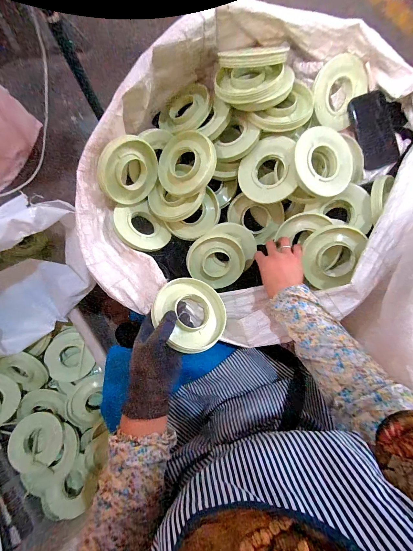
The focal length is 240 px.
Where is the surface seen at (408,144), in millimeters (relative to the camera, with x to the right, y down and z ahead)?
(455, -295, 550)

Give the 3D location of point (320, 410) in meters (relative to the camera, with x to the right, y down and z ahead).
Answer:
(0.190, 0.225, 0.407)

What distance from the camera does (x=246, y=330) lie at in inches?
18.41

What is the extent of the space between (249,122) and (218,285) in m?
0.349

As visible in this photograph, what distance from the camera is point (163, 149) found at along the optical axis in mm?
523

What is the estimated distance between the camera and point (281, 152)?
19.60 inches

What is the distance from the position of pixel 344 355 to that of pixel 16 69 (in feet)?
6.200

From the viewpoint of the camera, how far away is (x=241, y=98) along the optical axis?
484 millimetres

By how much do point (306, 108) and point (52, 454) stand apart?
991mm

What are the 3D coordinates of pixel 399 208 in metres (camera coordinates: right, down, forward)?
(0.363, -0.126, 0.460)

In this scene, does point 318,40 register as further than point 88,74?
No

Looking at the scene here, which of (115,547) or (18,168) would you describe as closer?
(115,547)

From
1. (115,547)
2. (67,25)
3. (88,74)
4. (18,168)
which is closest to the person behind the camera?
(115,547)

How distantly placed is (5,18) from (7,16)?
0.013 meters

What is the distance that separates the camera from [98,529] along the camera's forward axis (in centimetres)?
28.4

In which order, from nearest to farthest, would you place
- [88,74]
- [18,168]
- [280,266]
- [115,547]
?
[115,547], [280,266], [88,74], [18,168]

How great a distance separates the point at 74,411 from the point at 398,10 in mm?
2590

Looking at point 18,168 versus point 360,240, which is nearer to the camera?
point 360,240

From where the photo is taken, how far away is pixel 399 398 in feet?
1.010

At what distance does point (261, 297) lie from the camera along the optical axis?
50.7 cm

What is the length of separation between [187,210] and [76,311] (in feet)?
1.269

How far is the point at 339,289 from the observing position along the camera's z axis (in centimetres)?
42.6

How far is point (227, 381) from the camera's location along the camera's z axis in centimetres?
45.3
